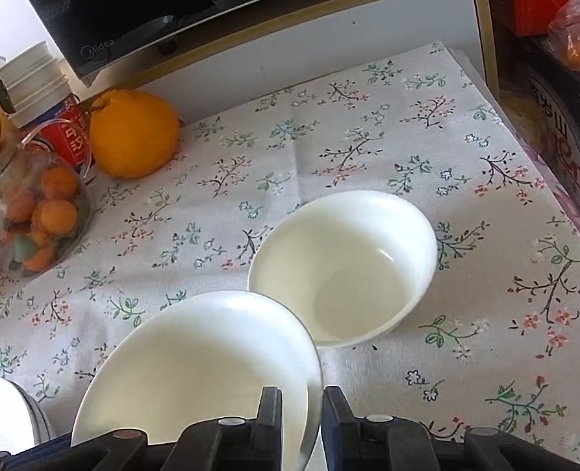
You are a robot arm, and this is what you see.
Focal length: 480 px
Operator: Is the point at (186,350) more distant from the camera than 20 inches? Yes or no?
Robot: No.
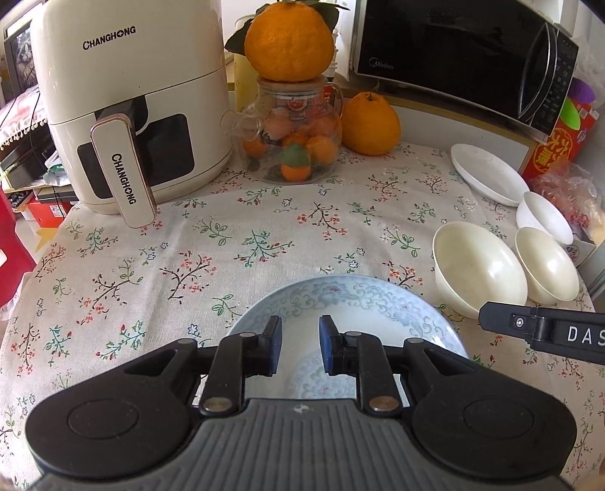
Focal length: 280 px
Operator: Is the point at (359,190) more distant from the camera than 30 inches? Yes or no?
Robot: No.
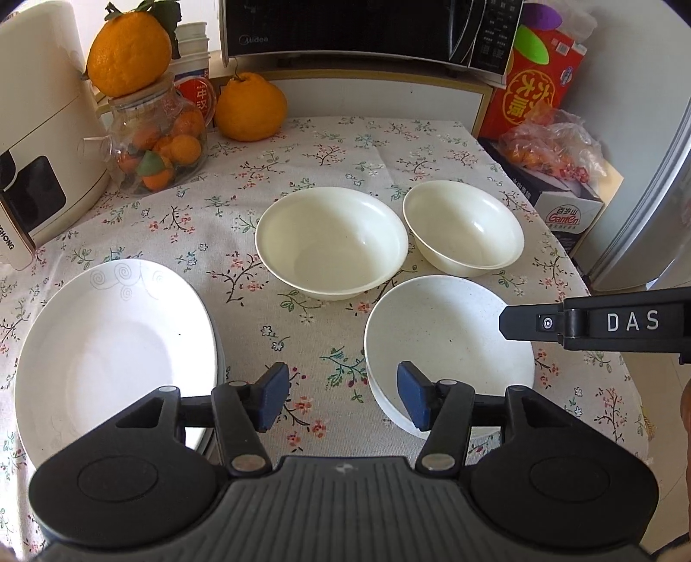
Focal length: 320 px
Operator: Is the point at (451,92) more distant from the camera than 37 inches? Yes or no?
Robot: No.
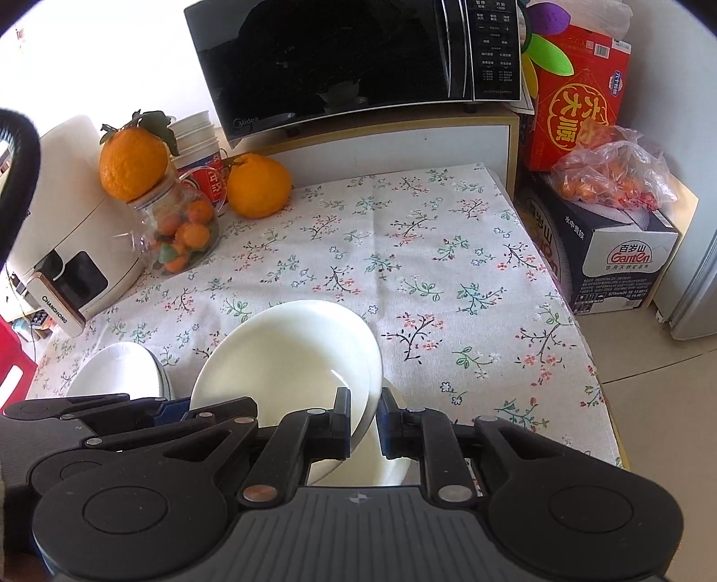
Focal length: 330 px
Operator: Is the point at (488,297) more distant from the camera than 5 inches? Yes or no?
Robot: Yes.
